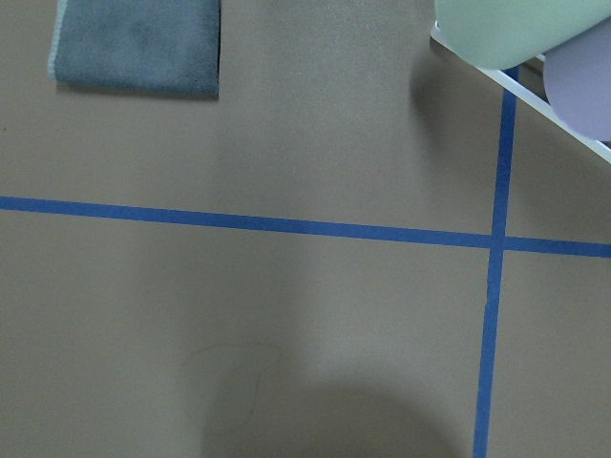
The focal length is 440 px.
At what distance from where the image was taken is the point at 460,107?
0.325 m

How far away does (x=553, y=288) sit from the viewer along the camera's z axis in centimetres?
32.1

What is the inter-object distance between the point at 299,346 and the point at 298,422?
0.185ft

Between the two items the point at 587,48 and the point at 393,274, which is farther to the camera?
the point at 393,274

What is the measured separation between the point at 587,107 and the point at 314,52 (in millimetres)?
184

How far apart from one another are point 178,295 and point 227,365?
0.065 m

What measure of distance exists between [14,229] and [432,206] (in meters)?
0.318

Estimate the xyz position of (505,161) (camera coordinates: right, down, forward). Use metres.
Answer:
(0.145, -0.048, 0.323)

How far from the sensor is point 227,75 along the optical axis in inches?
13.05

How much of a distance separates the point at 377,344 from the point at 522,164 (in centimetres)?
17.0

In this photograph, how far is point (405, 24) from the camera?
32.6 centimetres

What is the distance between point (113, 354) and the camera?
335 millimetres

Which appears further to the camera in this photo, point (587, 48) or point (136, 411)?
point (136, 411)

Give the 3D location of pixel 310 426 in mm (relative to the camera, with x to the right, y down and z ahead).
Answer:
(3, 149, 329)

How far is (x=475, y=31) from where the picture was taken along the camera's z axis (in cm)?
24.5

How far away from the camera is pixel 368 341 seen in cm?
32.7

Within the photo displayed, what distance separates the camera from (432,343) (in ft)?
1.067

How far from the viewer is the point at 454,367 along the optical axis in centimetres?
32.5

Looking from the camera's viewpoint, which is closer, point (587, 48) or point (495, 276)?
point (587, 48)

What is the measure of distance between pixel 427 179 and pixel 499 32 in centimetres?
11.4

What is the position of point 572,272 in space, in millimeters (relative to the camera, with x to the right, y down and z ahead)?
(193, 33, 321)
